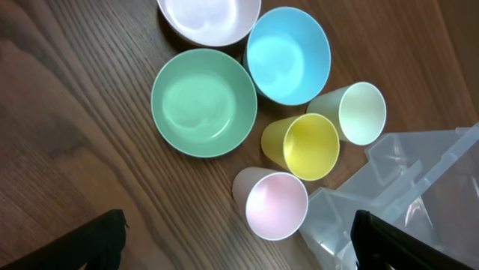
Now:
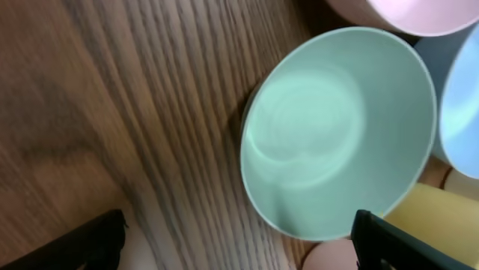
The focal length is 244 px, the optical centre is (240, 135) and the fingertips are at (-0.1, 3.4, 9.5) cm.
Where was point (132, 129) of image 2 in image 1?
[103, 128]
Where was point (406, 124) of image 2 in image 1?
[245, 89]
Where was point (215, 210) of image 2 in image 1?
[164, 166]
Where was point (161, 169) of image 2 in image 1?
[126, 149]
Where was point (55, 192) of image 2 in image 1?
[70, 174]
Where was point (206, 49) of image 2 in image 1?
[131, 79]
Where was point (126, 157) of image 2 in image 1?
[104, 145]
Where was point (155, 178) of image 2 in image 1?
[124, 154]
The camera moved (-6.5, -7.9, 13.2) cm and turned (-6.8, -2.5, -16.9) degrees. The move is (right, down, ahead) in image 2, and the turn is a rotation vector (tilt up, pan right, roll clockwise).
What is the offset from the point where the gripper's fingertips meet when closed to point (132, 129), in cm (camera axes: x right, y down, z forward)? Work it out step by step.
In image 1: (103, 128)
Lens distortion: small
Corrected for the turn = (103, 128) rotated by (6.8, 2.5, 16.9) degrees = (126, 62)
Parallax in y = 62 − 129 = -67 px
Pixels from centre = 62 − 135 = -73 px
Depth = (focal length × move down − pixels from centre × move ahead) / parallax = (244 × (-7.9) − (-73) × 13.2) / (-67) = (-1927.6 − (-963.6)) / (-67) = -964 / (-67) = 14.4 cm
Right of the camera = (x − centre x) × depth / focal length = (132 − 240) × 14.4 / 244 = -6.4 cm
Down from the camera = (y − centre y) × depth / focal length = (129 − 135) × 14.4 / 244 = -0.4 cm
From the fingertips = (right, down, depth) − fingertips = (-6.4, -0.4, 14.4) − (-0.1, 3.4, 9.5) = (-6.3, -3.8, 4.9) cm
Is that point where the fingertips would close? no
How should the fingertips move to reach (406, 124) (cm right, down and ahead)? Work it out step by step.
In image 1: (245, 89)
Lens distortion: small
Corrected for the turn = (245, 89) rotated by (6.8, 2.5, 16.9) degrees = (274, 64)
Parallax in x = 274 − 406 = -132 px
Pixels from centre = 274 − 240 = 34 px
Depth = (focal length × move right − pixels from centre × move ahead) / parallax = (244 × (-6.5) − 34 × 13.2) / (-132) = (-1586 − 448.8) / (-132) = -2034.8 / (-132) = 15.4 cm
Right of the camera ≈ 10.6 cm
Down from the camera ≈ -0.7 cm
From the fingertips = (right, down, depth) − fingertips = (10.6, -0.7, 15.4) − (-0.1, 3.4, 9.5) = (10.7, -4.1, 5.9) cm
Is that point where the fingertips would close? no
